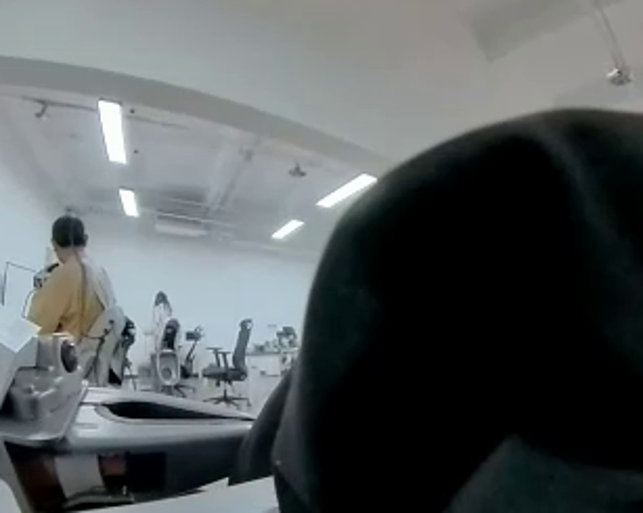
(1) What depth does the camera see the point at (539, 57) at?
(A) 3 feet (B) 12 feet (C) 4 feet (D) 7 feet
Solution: (D)
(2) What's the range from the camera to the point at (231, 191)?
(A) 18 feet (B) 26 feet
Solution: (A)
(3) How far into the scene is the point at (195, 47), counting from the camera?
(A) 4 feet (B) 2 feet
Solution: (A)
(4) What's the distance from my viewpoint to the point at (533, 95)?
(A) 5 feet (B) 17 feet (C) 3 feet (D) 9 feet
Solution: (D)
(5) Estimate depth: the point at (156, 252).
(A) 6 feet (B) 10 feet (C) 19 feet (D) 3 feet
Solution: (C)
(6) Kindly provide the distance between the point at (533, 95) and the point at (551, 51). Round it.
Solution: 2 feet.
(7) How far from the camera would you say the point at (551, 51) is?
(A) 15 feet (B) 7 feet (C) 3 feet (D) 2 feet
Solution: (B)
